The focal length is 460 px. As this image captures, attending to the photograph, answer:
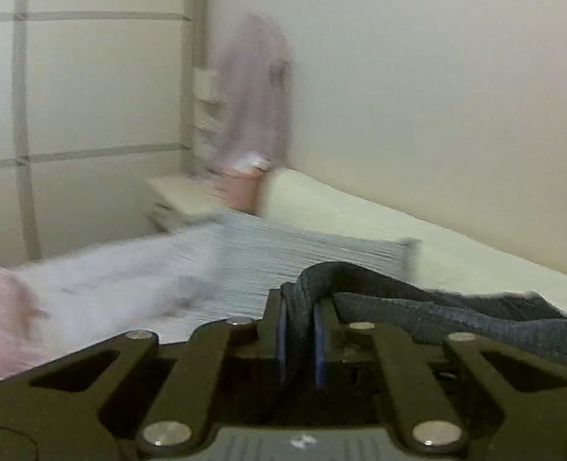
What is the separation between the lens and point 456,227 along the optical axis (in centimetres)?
99.6

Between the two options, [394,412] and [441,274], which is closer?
[394,412]

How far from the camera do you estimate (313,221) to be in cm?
121.3

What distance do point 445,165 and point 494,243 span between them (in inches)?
8.36

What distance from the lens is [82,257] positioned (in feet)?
3.78

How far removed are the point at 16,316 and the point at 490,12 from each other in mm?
1144

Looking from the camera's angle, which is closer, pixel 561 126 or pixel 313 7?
pixel 561 126

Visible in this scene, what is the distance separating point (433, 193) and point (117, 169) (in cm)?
149.6

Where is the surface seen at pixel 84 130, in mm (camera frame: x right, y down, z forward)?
(-897, -430, 1891)

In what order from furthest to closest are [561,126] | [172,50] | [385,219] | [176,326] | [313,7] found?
[172,50] → [313,7] → [385,219] → [176,326] → [561,126]

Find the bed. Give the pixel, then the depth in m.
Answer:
(440,255), 0.900 m

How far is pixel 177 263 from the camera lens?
1.11m

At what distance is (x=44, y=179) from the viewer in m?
1.85

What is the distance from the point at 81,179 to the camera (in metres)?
1.94

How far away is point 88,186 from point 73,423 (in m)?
2.10

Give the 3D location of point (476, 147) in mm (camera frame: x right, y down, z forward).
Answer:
(417, -174, 917)

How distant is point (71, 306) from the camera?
919 millimetres

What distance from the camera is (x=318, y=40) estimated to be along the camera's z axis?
4.248ft
